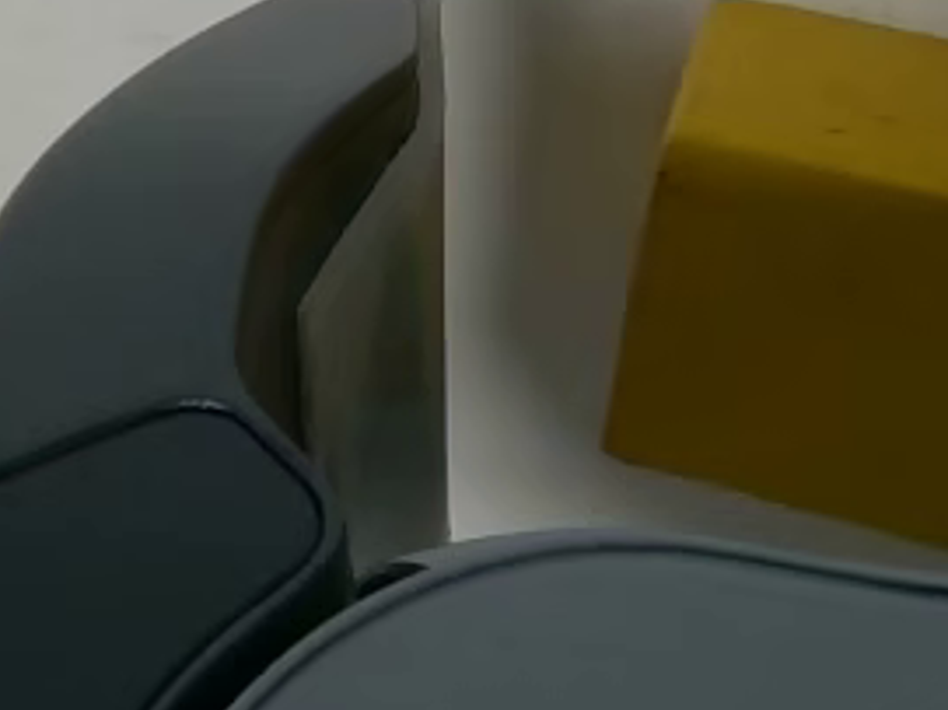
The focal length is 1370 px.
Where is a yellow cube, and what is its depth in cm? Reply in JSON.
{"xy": [844, 260], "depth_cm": 12.2}
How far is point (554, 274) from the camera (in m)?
0.182
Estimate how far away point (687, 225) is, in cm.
12.5
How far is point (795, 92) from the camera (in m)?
0.134
